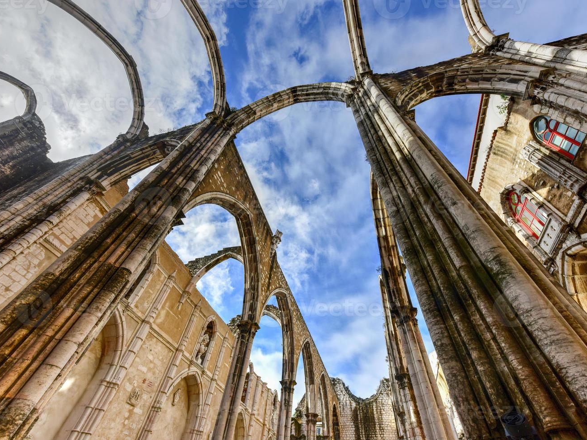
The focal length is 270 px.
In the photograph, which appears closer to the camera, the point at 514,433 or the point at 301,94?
the point at 514,433

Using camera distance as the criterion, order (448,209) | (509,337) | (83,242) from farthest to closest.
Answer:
(83,242) → (448,209) → (509,337)

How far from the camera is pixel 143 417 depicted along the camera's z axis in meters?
8.81

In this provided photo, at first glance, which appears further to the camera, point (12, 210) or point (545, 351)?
point (12, 210)

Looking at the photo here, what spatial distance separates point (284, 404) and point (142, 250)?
1077cm

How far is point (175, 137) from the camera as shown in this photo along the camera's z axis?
1004 centimetres

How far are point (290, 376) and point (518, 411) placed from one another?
1231cm

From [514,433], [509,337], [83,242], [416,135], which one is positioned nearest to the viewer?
[514,433]

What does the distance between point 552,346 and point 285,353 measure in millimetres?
12917

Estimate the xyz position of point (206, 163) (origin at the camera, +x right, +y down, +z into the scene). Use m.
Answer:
(-2.02, -1.32, 6.29)

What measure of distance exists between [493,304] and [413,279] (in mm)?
902

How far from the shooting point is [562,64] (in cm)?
525

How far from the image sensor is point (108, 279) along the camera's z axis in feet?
11.6

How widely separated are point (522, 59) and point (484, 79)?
0.81m

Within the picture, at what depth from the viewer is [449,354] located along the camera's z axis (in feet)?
7.75

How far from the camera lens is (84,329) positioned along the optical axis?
3064 millimetres

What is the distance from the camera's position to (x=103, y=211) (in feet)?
29.5

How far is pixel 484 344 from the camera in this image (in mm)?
2176

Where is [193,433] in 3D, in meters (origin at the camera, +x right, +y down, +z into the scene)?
(-3.87, 8.31, 10.50)

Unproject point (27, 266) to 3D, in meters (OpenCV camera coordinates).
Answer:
(-6.55, 1.15, 6.81)

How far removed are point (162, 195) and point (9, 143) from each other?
36.4 ft

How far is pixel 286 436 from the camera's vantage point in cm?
1076

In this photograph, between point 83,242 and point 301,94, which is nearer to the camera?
point 83,242
